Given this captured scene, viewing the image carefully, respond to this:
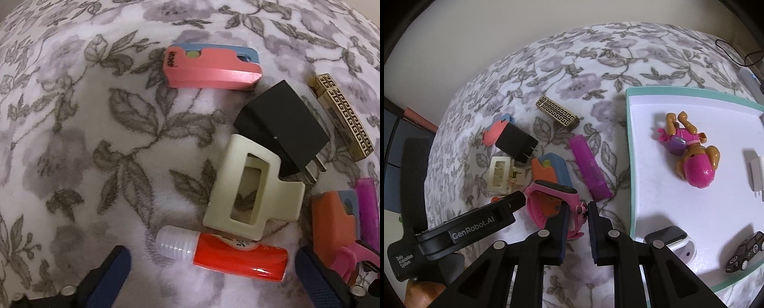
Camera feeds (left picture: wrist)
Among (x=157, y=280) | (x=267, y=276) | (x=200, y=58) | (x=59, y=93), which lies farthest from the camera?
(x=59, y=93)

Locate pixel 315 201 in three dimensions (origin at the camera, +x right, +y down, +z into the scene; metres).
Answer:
(0.083, 0.029, 0.115)

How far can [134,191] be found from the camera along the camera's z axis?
12.9 cm

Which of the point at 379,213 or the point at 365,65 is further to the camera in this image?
the point at 365,65

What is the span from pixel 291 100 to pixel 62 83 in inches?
7.64

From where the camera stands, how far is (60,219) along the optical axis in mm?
124

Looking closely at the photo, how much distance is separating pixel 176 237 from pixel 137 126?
8.2 cm

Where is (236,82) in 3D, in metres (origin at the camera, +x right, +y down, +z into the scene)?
(0.032, -0.052, 0.139)

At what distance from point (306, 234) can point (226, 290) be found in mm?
68

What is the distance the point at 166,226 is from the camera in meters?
0.112

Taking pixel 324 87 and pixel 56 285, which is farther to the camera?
pixel 324 87

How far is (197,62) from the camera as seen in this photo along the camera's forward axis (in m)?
0.137

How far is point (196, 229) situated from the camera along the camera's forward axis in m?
0.121

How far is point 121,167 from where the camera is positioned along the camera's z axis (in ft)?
0.440

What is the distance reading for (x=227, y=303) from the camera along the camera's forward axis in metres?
0.105

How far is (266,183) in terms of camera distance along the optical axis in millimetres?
107

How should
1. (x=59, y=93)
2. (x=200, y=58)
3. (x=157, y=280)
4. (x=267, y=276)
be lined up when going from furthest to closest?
(x=59, y=93), (x=200, y=58), (x=157, y=280), (x=267, y=276)

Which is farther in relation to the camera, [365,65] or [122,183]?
[365,65]

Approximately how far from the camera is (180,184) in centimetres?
13.0

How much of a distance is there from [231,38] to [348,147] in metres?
0.145

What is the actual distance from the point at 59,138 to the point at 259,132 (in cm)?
14.9

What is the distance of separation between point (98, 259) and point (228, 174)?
0.103 meters

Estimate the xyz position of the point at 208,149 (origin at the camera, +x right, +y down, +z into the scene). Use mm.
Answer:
(12, -3, 138)
